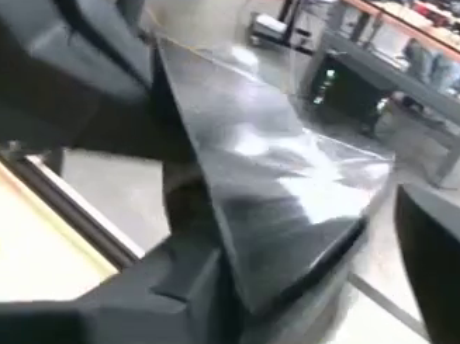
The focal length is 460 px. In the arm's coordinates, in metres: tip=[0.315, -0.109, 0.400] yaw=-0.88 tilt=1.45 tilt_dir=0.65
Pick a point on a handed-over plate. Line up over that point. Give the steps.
Handed-over plate: pixel (273, 173)
Spot straight below the gripper: (333, 199)
Error right in the image: about -0.015 m
Error up in the image: about 0.002 m
Image right, in the arm's axes = (cos(yaw), sin(yaw)) = (cos(-0.88), sin(-0.88)) = (0.637, -0.771)
Image up, in the arm's axes = (-sin(yaw), cos(yaw)) = (0.771, 0.637)
Move = error right * image right + error up * image up = -0.015 * (0.637, -0.771) + 0.002 * (0.771, 0.637) = (-0.008, 0.013) m
Goal = tip + move = (0.315, -0.109) + (-0.008, 0.013) = (0.307, -0.096) m
Distance to move = sqrt((-0.008)^2 + 0.013^2) = 0.015 m
Lined up before moving (within 0.02 m)? 0.015 < 0.02, so yes
